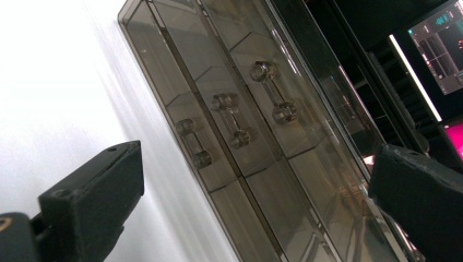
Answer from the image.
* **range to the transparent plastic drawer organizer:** 14.1 centimeters.
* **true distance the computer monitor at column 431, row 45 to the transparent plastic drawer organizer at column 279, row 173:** 144.2 centimeters.
